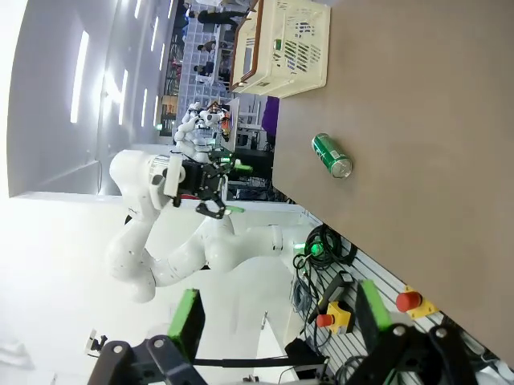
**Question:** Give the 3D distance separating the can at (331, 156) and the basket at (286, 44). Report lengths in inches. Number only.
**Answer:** 12.8

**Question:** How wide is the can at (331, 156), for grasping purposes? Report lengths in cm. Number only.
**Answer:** 5.4

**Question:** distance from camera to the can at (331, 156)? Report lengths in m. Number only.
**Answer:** 0.614

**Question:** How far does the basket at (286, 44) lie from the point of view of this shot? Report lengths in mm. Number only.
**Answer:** 682

